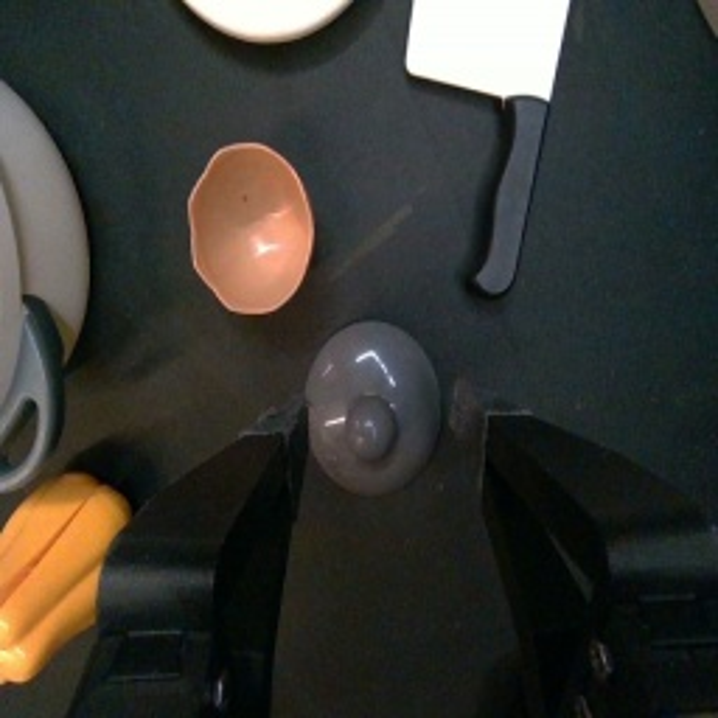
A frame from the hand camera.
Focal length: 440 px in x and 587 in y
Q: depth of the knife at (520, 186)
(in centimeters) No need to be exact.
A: About 16 cm.
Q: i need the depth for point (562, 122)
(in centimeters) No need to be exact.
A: About 16 cm.
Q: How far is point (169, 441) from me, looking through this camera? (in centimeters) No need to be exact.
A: About 19 cm.
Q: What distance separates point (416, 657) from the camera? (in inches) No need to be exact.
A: About 8 in.
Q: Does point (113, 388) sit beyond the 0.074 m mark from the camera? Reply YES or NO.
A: YES.
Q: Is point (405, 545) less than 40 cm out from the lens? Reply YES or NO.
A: YES.
